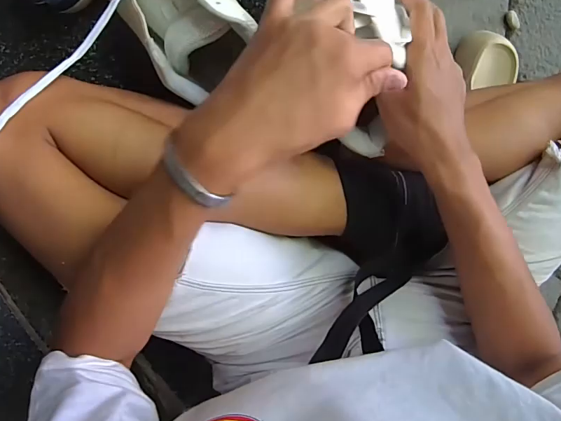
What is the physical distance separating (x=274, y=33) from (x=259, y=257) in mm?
212

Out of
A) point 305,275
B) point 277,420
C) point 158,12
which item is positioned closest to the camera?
point 277,420

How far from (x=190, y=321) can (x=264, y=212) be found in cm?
12.2

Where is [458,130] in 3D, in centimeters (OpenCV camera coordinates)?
(15.1, -6.5, 33.9)

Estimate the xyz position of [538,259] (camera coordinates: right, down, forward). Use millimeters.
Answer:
(271, 61, 397)

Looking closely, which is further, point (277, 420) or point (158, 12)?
point (158, 12)

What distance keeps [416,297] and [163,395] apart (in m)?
0.442

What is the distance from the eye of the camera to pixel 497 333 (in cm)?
36.5

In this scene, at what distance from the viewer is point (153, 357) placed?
68.6 centimetres

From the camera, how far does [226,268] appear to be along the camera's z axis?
369 mm

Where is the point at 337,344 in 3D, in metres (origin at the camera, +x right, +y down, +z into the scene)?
(0.048, 0.117, 0.361)

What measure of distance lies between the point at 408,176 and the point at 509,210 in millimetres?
112

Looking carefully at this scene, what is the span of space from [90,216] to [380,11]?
279 mm

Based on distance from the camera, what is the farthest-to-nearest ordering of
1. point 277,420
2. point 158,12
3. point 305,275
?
point 305,275, point 158,12, point 277,420

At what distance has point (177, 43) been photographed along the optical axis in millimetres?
345

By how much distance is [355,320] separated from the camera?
1.218 feet

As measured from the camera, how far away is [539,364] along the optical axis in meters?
0.344

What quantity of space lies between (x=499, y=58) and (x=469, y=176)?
298 mm

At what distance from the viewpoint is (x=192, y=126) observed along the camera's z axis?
0.245 metres

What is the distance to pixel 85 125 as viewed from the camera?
0.301 metres

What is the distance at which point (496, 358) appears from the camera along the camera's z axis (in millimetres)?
372
